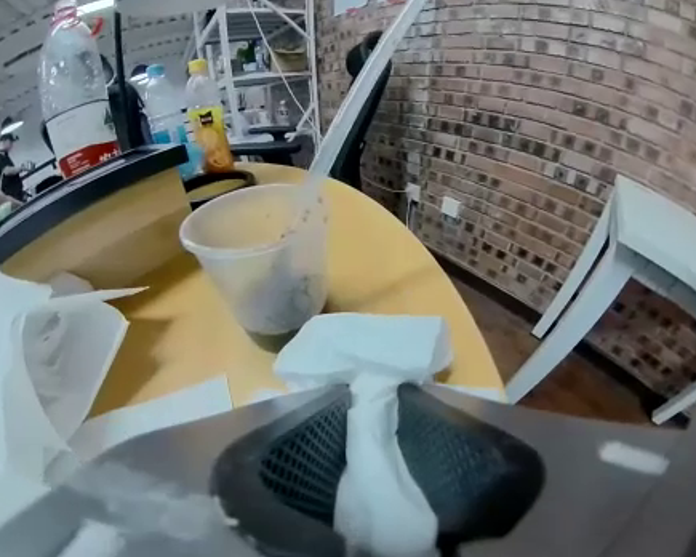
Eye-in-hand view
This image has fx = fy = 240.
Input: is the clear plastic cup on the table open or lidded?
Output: open, no lid
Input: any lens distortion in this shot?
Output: yes, strong wide-angle curvature
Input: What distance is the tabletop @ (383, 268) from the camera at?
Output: approx. 0.193 m
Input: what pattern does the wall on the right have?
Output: It has rows of bricks in mixed lighter and darker tones with pale mortar lines.
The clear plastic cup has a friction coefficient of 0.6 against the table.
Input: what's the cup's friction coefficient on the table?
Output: 0.6
